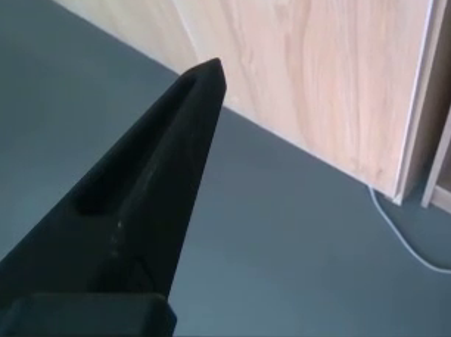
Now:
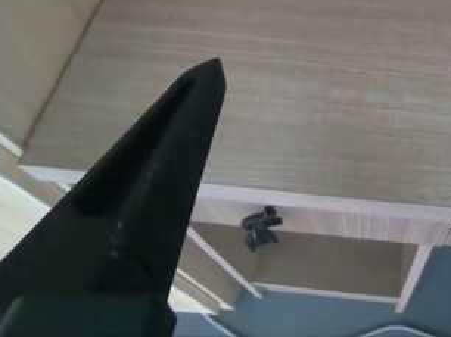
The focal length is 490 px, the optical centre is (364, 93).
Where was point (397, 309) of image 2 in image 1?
out of view
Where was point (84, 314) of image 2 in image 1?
on the gripper
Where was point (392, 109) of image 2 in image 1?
out of view
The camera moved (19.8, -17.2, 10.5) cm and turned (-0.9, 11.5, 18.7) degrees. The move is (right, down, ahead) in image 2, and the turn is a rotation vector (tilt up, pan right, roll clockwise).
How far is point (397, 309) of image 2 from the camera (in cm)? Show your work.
In image 1: out of view, so can't triangulate
Depth ≈ 92.3 cm
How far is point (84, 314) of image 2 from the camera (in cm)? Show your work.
In image 1: it moves with the camera, so can't triangulate
Depth ≈ 6.5 cm
